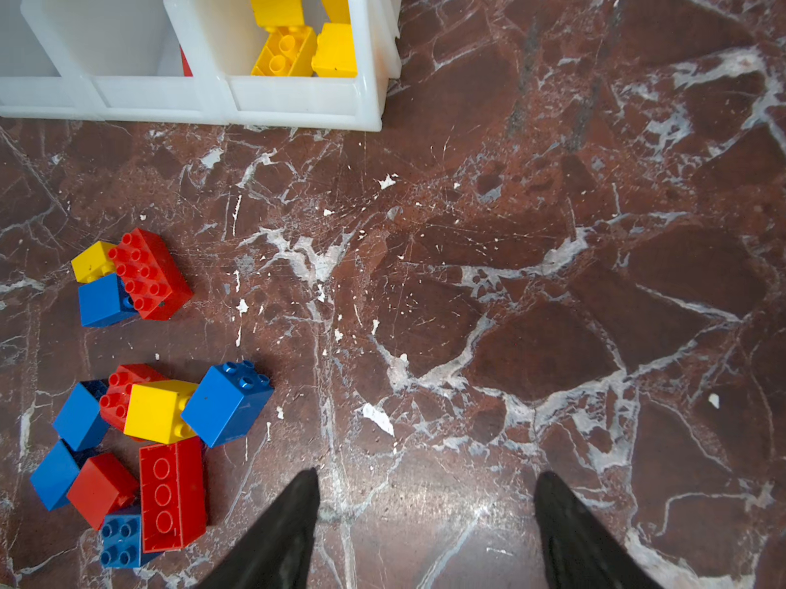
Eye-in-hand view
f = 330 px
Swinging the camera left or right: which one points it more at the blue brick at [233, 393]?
left

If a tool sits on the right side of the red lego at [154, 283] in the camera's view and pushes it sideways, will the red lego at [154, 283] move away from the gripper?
yes

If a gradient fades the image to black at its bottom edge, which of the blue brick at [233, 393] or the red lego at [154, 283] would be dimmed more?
the blue brick

